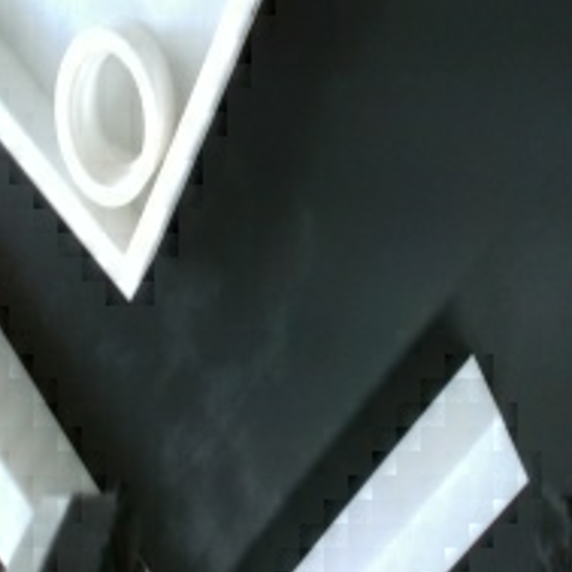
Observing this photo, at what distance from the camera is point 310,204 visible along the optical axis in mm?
189

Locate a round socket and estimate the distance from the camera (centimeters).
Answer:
[113, 110], 18.0 centimeters

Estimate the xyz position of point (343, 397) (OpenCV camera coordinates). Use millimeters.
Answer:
(25, 27, 205)

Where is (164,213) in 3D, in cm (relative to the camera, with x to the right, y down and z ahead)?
(-4.0, -1.4, 16.0)

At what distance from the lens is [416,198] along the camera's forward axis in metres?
0.188

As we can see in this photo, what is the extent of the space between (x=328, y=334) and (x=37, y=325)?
0.119 m

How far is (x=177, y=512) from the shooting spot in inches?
8.55

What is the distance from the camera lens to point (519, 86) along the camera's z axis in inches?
7.05

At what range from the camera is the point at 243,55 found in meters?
0.179

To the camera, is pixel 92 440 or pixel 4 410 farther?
pixel 92 440

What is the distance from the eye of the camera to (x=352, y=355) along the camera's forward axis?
0.659 ft

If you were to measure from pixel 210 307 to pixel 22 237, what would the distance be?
0.245ft

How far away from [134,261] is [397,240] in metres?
0.100

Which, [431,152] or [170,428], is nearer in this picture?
[431,152]

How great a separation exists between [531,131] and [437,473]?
83 millimetres

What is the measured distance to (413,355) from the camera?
200 millimetres

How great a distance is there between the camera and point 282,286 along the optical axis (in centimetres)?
19.6
